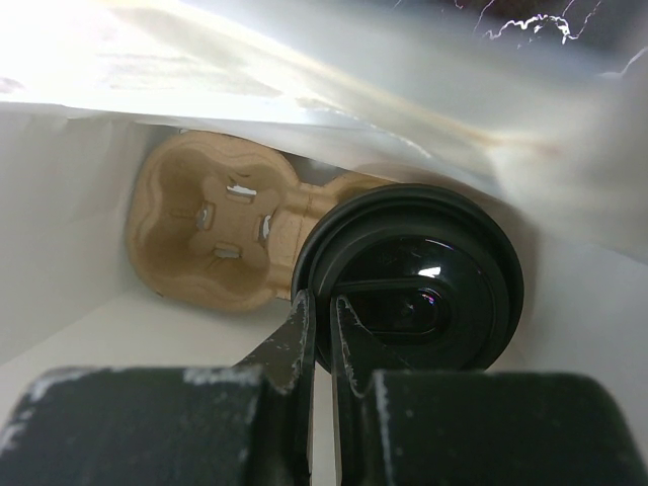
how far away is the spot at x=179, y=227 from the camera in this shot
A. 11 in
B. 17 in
A. 11 in
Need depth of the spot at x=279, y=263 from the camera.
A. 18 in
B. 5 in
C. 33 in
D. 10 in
D. 10 in
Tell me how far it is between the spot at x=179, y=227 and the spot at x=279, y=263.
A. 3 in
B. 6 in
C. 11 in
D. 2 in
A. 3 in
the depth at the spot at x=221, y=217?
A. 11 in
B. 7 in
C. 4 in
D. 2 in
A. 11 in
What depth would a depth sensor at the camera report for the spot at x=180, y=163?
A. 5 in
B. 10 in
B. 10 in
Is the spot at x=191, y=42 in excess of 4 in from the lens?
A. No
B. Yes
B. Yes
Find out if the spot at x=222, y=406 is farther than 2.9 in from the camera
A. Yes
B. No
B. No
